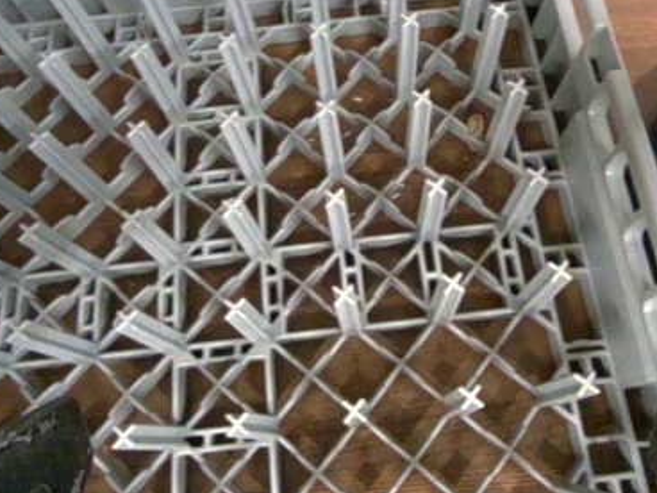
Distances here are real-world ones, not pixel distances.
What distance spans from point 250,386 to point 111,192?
6.37 inches

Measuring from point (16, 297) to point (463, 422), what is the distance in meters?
0.290

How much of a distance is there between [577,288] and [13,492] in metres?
0.336

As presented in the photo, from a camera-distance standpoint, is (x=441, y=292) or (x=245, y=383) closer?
(x=441, y=292)

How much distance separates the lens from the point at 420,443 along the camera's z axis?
1.110 feet

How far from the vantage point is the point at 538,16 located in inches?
15.51

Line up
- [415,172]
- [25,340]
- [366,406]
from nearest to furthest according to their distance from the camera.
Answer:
[25,340] → [366,406] → [415,172]

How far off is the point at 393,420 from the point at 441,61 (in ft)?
0.818

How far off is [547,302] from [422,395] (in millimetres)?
93

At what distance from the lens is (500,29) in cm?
35.6

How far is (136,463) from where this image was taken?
34.7 centimetres

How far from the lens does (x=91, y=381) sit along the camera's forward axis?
1.191 feet

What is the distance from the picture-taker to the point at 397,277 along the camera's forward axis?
362 millimetres

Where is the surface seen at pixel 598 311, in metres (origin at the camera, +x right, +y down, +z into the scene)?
(0.164, 0.040, 0.340)

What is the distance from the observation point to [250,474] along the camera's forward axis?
339mm

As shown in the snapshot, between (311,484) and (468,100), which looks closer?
(311,484)

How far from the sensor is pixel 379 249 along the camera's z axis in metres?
0.374

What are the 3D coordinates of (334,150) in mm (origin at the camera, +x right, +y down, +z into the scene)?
(5, -61, 368)

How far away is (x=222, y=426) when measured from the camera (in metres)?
0.348

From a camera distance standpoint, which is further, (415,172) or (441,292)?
(415,172)

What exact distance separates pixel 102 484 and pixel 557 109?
1.212ft

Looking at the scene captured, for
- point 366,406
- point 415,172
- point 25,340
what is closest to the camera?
point 25,340

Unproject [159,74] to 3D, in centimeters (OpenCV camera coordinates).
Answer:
(-10.7, -11.0, 37.5)
